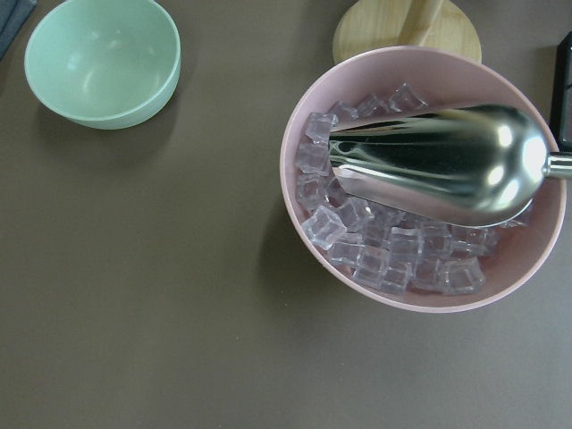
How far does the surface at (245,127) sit from the surface at (280,402)? Tell me briefly.
About 24.9 cm apart.
Does the surface at (108,407) lie farther from the camera than the surface at (245,127)? Return a boolean.
false
dist the surface at (99,81) to the scoop at (420,179)? Tell me briefly.
Roughly 31.7 cm in a straight line.
If I'm looking through this camera, how far away is the scoop at (420,179)? Tell me briefly.
About 29.9 cm.
